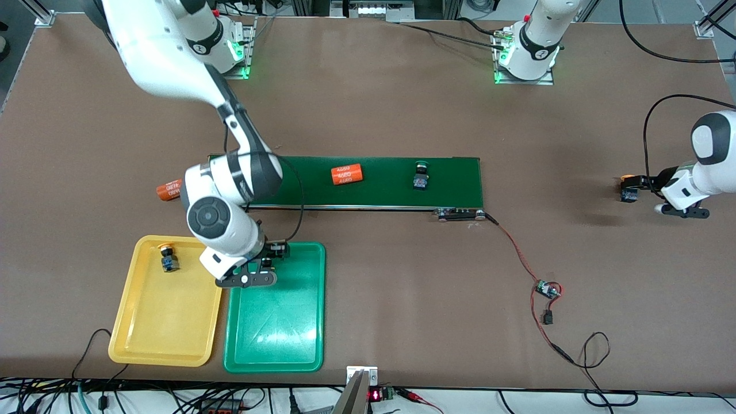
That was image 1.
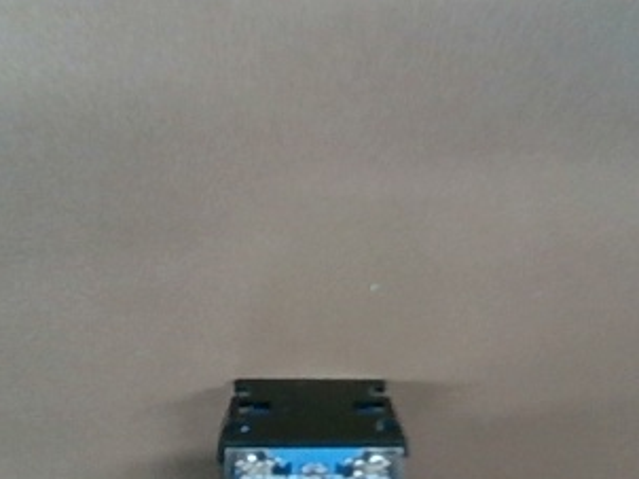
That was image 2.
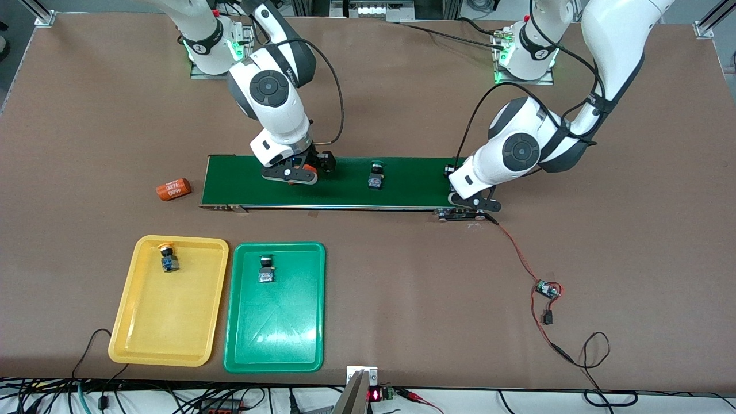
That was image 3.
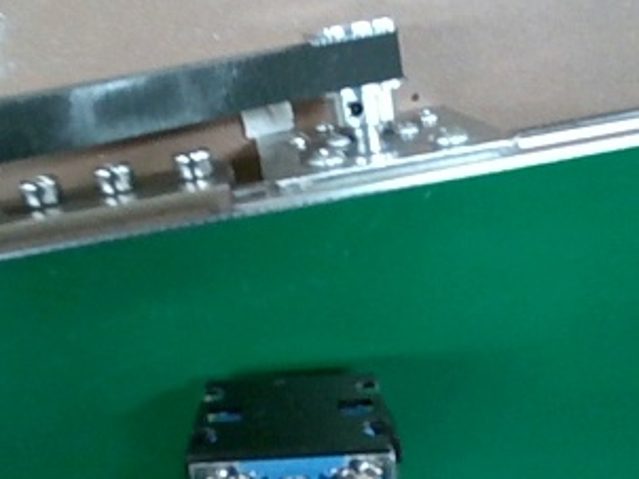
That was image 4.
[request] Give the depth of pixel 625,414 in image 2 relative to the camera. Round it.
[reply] 7 inches.
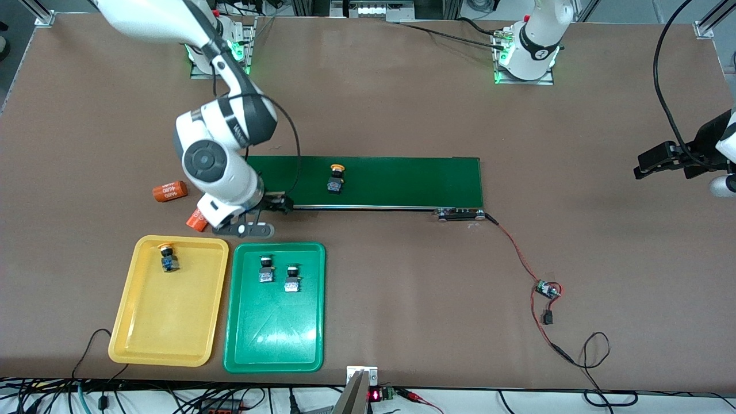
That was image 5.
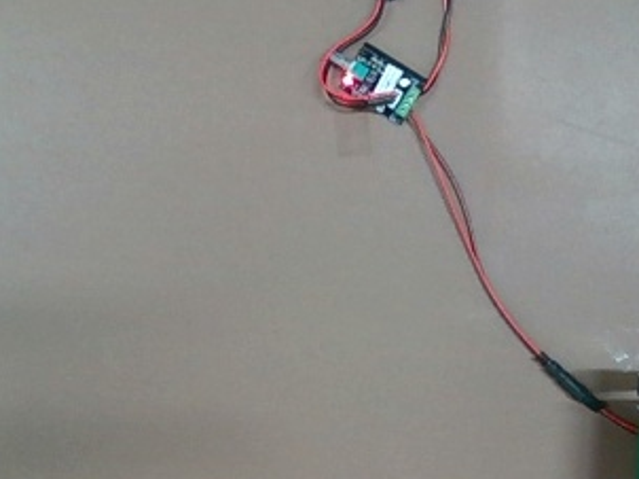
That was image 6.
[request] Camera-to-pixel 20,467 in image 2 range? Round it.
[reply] 7 inches.
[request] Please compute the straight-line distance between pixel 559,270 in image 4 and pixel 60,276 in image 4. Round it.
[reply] My estimate is 4 inches.
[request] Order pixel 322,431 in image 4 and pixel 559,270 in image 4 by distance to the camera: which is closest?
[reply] Closer: pixel 322,431 in image 4
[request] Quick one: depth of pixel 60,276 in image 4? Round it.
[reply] The depth is 6 inches.
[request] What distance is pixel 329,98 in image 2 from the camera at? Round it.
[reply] Estimated at 6 inches.
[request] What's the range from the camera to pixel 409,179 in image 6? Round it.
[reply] About 22 inches.
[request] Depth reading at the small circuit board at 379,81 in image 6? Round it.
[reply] Approximately 22 inches.
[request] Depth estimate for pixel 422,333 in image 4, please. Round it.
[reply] It's about 6 inches away.
